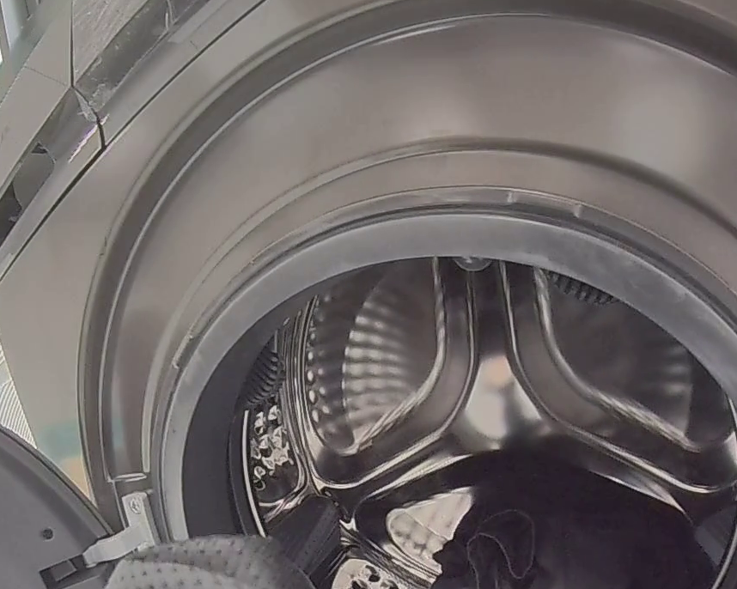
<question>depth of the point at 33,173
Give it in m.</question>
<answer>Roughly 0.234 m.</answer>
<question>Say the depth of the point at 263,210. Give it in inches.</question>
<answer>Roughly 7.4 in.</answer>
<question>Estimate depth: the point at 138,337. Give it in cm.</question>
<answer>Roughly 22.6 cm.</answer>
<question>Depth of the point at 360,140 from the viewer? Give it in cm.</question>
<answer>Roughly 16.9 cm.</answer>
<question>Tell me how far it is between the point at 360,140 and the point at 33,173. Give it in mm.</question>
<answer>Roughly 212 mm.</answer>
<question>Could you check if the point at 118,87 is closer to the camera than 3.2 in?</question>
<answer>No.</answer>
